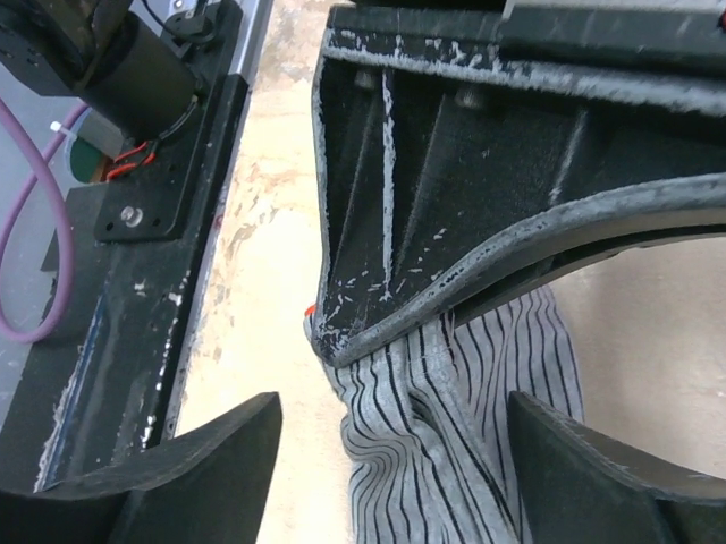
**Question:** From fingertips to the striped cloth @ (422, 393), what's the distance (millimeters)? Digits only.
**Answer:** 27

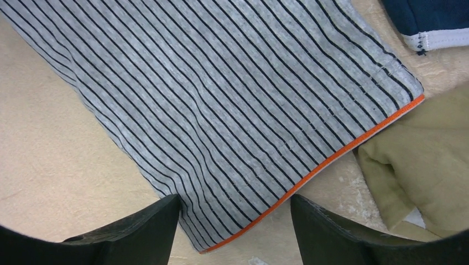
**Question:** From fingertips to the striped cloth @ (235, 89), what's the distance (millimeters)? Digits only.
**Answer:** 63

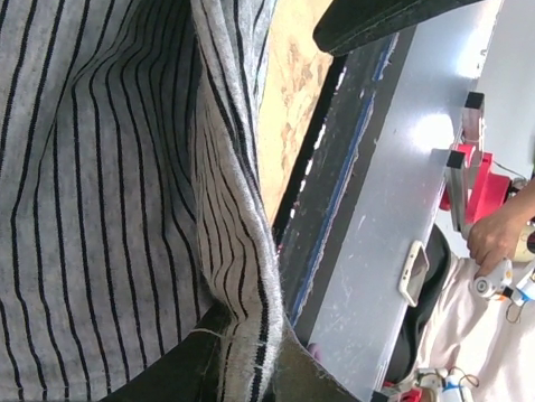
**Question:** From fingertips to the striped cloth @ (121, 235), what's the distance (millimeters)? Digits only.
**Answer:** 45

